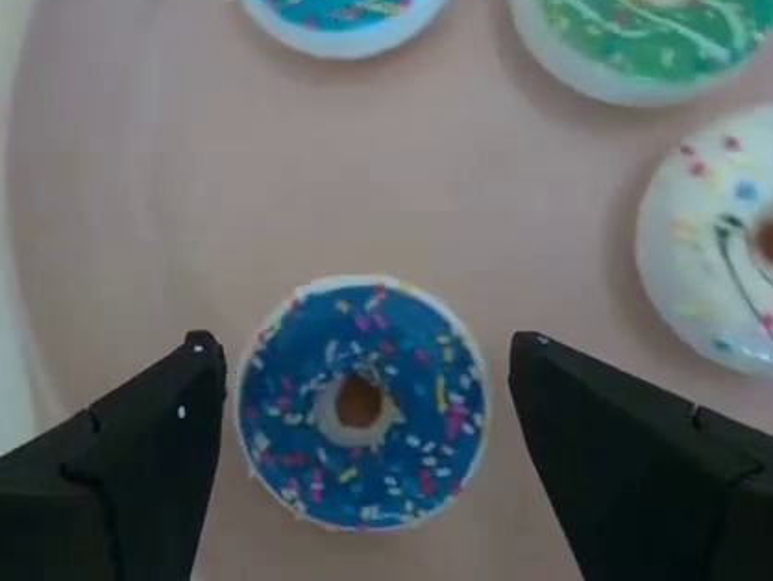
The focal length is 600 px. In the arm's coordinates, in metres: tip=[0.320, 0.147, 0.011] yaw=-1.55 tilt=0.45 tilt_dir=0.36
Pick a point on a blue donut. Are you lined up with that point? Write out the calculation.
Blue donut: pixel (361, 324)
Going straight down, the gripper lands at: (370, 354)
Error right in the image ≈ -0.002 m
Error up in the image ≈ 0.006 m
Image right, in the arm's axes = (cos(yaw), sin(yaw)) = (cos(-1.55), sin(-1.55)) = (0.021, -1.000)
Image up, in the arm's axes = (-sin(yaw), cos(yaw)) = (1.000, 0.021)
Move = error right × image right + error up × image up = -0.002 × (0.021, -1.000) + 0.006 × (1.000, 0.021) = (0.006, 0.002) m
Goal = tip + move = (0.320, 0.147) + (0.006, 0.002) = (0.326, 0.149) m
Distance to move = √(0.006² + 0.002²) = 0.006 m
Lined up (within 0.02 m)? 0.006 < 0.02, so yes
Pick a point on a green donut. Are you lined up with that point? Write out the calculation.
Green donut: pixel (677, 41)
Going straight down, the gripper lands at: (370, 354)
Error right in the image ≈ 0.055 m
Error up in the image ≈ 0.056 m
Image right, in the arm's axes = (cos(yaw), sin(yaw)) = (cos(-1.55), sin(-1.55)) = (0.021, -1.000)
Image up, in the arm's axes = (-sin(yaw), cos(yaw)) = (1.000, 0.021)
Move = error right × image right + error up × image up = 0.055 × (0.021, -1.000) + 0.056 × (1.000, 0.021) = (0.057, -0.054) m
Goal = tip + move = (0.320, 0.147) + (0.057, -0.054) = (0.377, 0.093) m
Distance to move = √(0.057² + (-0.054)²) = 0.079 m
Lined up (within 0.02 m)? 0.079 ≥ 0.02, so no
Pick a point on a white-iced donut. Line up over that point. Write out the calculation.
White-iced donut: pixel (768, 241)
Going straight down, the gripper lands at: (370, 354)
Error right in the image ≈ 0.067 m
Error up in the image ≈ 0.021 m
Image right, in the arm's axes = (cos(yaw), sin(yaw)) = (cos(-1.55), sin(-1.55)) = (0.021, -1.000)
Image up, in the arm's axes = (-sin(yaw), cos(yaw)) = (1.000, 0.021)
Move = error right × image right + error up × image up = 0.067 × (0.021, -1.000) + 0.021 × (1.000, 0.021) = (0.022, -0.067) m
Goal = tip + move = (0.320, 0.147) + (0.022, -0.067) = (0.342, 0.080) m
Distance to move = √(0.022² + (-0.067)²) = 0.071 m
Lined up to begin with (within 0.02 m)? 0.071 ≥ 0.02, so no
